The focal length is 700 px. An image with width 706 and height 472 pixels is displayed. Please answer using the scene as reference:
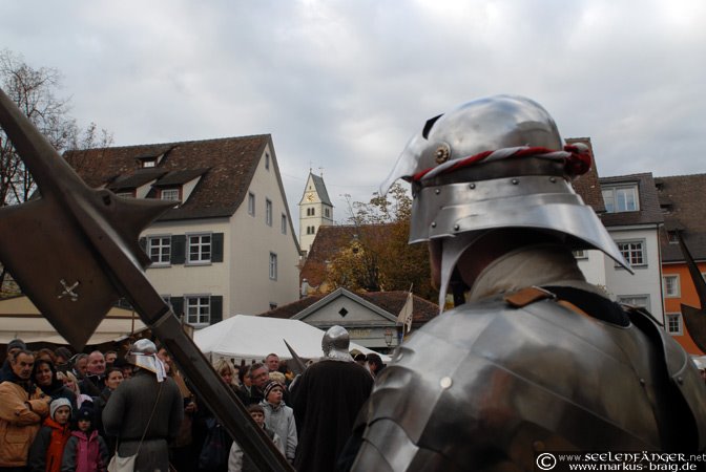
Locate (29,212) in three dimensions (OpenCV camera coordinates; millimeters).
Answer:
(-990, -72, 2133)

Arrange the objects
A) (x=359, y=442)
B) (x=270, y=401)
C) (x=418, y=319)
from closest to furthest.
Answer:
(x=359, y=442) → (x=270, y=401) → (x=418, y=319)

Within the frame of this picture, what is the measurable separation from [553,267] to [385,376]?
2.01 ft

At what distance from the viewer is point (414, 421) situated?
1.56 meters

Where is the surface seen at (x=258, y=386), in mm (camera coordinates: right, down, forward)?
(-1161, 1861, 8594)

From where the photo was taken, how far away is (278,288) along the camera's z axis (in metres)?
39.7

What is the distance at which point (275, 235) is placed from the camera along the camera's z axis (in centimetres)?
3944

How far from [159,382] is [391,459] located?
5.73m

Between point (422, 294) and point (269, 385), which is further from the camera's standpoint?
point (422, 294)

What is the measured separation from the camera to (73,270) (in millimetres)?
2178

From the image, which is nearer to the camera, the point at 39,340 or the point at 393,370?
the point at 393,370

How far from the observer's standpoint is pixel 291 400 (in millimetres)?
6289

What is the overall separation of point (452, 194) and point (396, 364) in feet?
1.99

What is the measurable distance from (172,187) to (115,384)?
94.2ft

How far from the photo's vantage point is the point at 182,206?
115 ft

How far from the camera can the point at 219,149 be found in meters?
38.5

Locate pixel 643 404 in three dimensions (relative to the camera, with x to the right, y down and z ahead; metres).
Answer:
(0.71, 0.41, 1.70)

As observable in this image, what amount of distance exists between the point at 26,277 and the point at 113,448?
5.79 meters

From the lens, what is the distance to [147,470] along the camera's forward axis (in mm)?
6664

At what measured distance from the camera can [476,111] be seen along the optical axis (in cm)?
216

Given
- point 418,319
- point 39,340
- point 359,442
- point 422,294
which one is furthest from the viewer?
point 422,294

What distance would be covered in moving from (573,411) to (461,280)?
947mm

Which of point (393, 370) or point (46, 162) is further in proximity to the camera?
point (46, 162)
